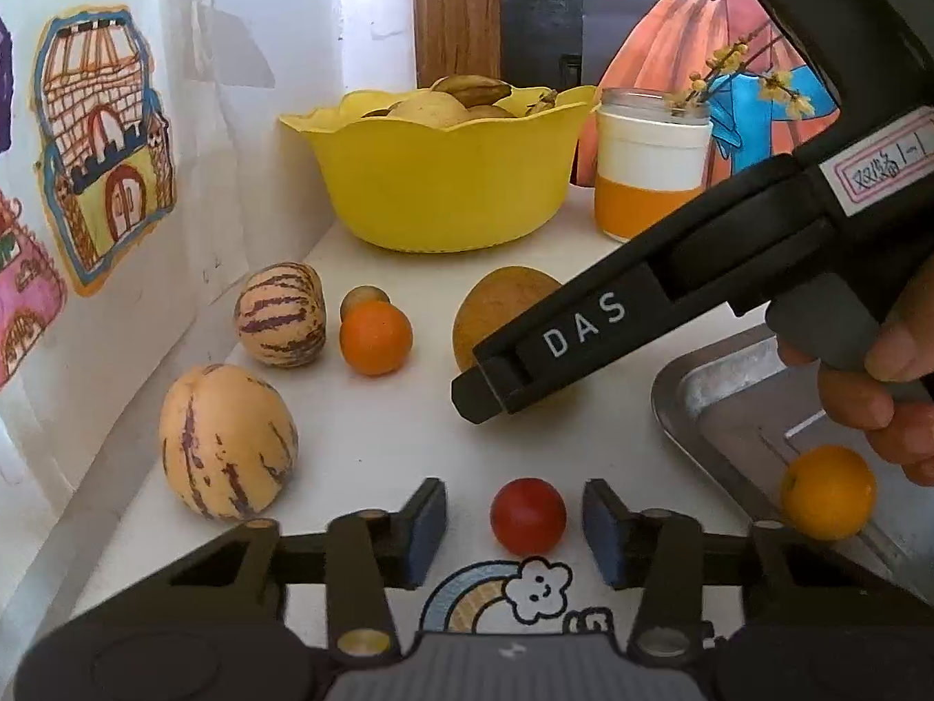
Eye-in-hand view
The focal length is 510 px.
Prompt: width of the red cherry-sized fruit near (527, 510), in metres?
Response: Roughly 0.023 metres.

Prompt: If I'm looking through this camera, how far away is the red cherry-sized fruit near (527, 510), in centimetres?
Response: It's about 14.7 centimetres away.

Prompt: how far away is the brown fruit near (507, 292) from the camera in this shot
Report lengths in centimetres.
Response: Maybe 19.3 centimetres.

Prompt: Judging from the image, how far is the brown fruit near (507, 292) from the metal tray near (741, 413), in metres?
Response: approx 0.112 metres

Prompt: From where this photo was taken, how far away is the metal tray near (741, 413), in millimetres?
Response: About 204 millimetres.

